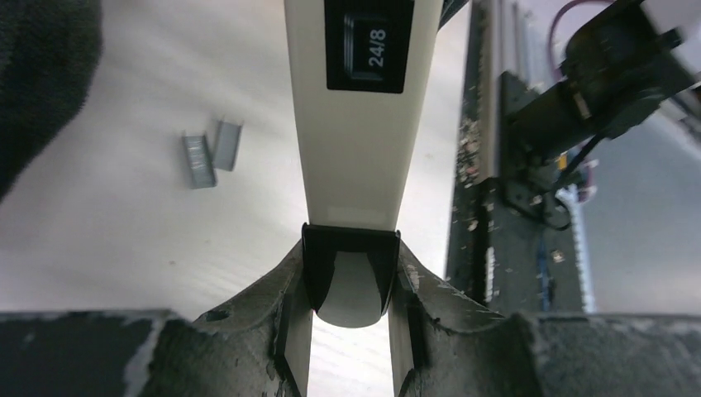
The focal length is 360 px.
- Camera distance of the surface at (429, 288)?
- 90 millimetres
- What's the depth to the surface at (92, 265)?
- 169 millimetres
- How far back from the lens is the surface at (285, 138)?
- 252 millimetres
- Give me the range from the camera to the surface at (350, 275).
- 117 millimetres
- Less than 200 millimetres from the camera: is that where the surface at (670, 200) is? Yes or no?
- No
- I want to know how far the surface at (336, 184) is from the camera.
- 92 millimetres
